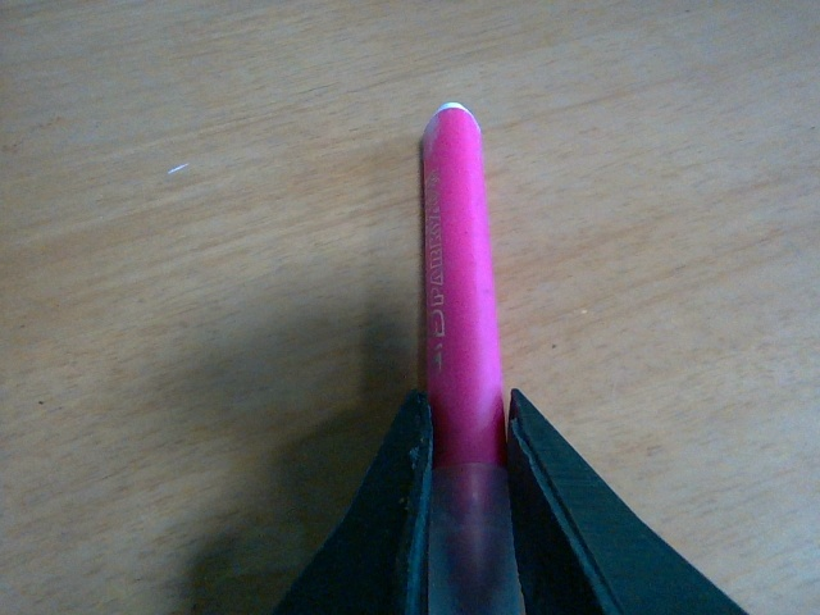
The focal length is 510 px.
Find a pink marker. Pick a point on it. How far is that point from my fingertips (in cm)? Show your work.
Where the fingertips would meet: at (461, 407), depth ≈ 10.2 cm
Pink marker: at (465, 383), depth ≈ 9.4 cm
Forward = object depth - fingertip depth = 9.4 - 10.2 = -0.8 cm
Right of the fingertips ≈ 0.0 cm
Down from the fingertips ≈ -0.6 cm
Distance = sqrt(forward^2 + right^2 + down^2) = sqrt((-0.8)^2 + 0.0^2 + (-0.6)^2) = 1.0 cm
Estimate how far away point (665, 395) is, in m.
0.111
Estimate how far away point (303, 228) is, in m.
0.128
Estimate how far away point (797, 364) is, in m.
0.116
